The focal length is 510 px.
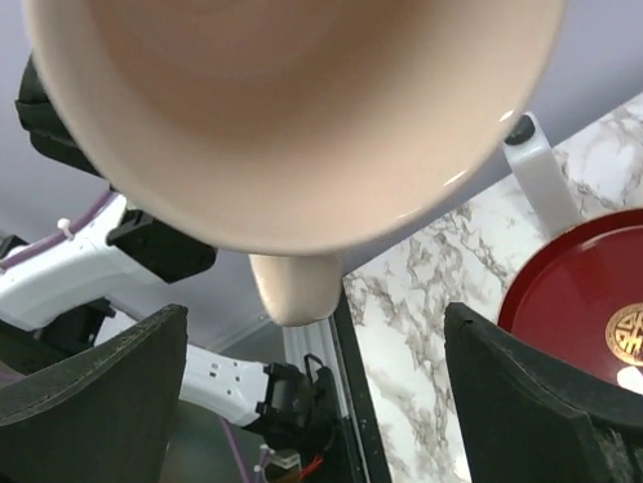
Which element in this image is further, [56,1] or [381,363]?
[381,363]

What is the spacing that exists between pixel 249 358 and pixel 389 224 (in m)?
0.812

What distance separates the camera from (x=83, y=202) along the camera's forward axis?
734mm

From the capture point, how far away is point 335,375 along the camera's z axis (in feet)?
2.411

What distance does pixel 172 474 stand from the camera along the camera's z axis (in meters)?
0.812

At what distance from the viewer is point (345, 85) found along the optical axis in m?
0.124

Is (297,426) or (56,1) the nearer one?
(56,1)

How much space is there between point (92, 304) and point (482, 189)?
1.890 ft

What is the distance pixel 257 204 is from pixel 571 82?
0.757 meters

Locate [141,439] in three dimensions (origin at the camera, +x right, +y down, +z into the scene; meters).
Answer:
(-0.040, 0.044, 0.111)

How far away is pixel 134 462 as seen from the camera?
0.352 feet

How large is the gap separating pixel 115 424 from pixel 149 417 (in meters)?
0.018

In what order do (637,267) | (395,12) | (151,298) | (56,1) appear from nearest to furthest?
(56,1) < (395,12) < (637,267) < (151,298)

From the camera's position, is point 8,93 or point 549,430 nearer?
point 549,430

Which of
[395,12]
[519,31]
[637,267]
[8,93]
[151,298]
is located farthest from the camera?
[151,298]

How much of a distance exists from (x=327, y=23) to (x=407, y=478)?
572 mm

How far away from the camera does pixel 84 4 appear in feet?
0.263

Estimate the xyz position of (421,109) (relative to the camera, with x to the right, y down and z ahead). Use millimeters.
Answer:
(22, -30, 113)

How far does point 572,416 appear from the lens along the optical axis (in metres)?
0.067

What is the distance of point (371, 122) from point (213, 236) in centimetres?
4.8

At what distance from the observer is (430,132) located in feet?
0.359

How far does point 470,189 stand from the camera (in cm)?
79.8

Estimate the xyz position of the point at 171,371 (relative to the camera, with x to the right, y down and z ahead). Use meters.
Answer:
(-0.039, 0.033, 0.131)
